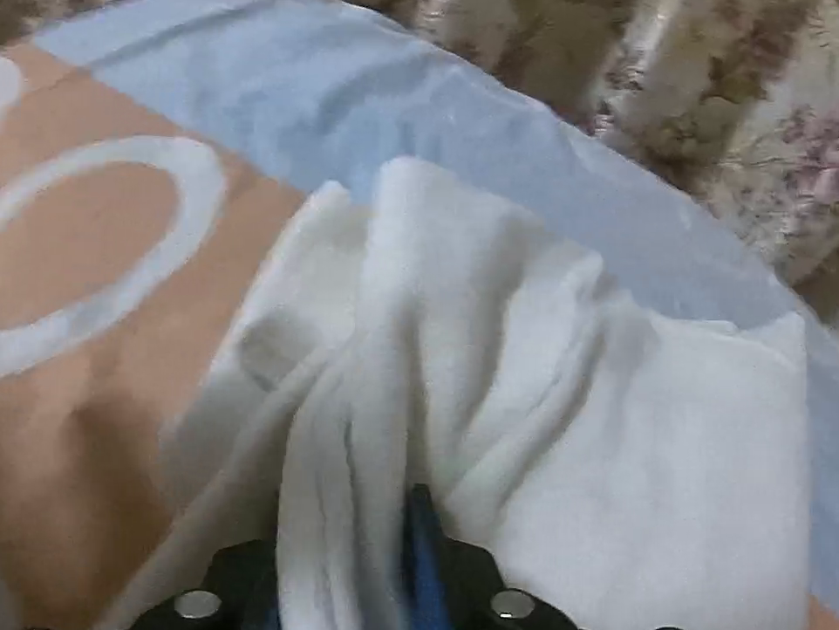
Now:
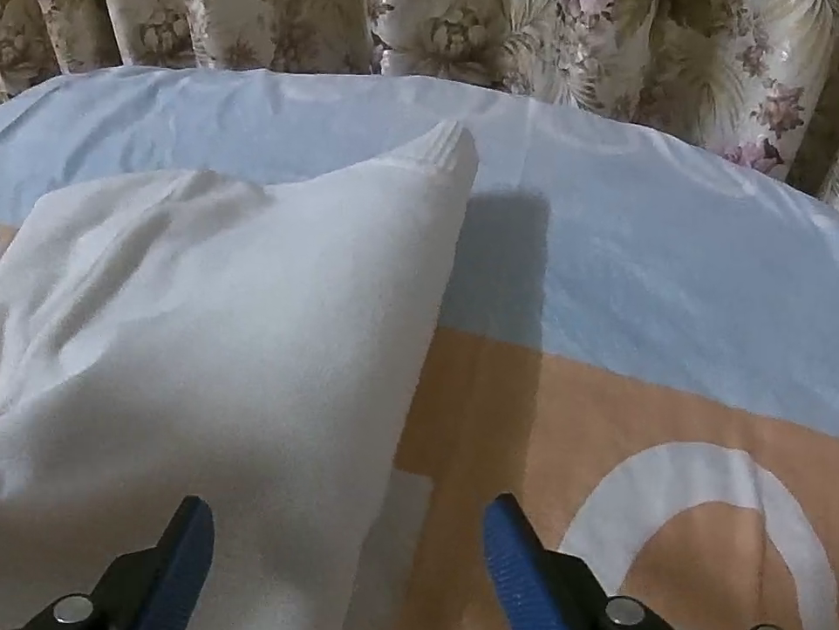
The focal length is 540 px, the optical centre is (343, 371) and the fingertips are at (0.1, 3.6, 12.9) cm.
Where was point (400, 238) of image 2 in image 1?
[809, 465]
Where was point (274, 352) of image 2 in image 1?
[767, 570]
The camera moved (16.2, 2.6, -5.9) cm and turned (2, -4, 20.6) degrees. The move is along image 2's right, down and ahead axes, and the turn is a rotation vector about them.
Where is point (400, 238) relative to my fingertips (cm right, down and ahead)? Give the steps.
Same point in image 1: (809, 465)
Lens distortion: too large to triangulate
Depth by eye ≈ 19.5 cm
Right of the camera = (x - centre x) * depth / focal length = (400 - 343) * 19.5 / 540 = 2.1 cm
Down from the camera = (y - centre y) * depth / focal length = (238 - 371) * 19.5 / 540 = -4.8 cm
From the fingertips = (right, down, depth) - fingertips = (2.1, -4.8, 19.5) - (0.1, 3.6, 12.9) = (2.0, -8.4, 6.6) cm
If I closed now, would that point be between the fingertips? no
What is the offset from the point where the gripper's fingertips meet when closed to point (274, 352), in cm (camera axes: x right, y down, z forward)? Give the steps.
Same point in image 1: (767, 570)
Lens distortion: too large to triangulate
Depth by eye ≈ 16.7 cm
Right of the camera = (x - centre x) * depth / focal length = (274 - 343) * 16.7 / 540 = -2.1 cm
Down from the camera = (y - centre y) * depth / focal length = (352 - 371) * 16.7 / 540 = -0.6 cm
From the fingertips = (right, down, depth) - fingertips = (-2.1, -0.6, 16.7) - (0.1, 3.6, 12.9) = (-2.2, -4.2, 3.8) cm
If I closed now, would that point be between the fingertips? no
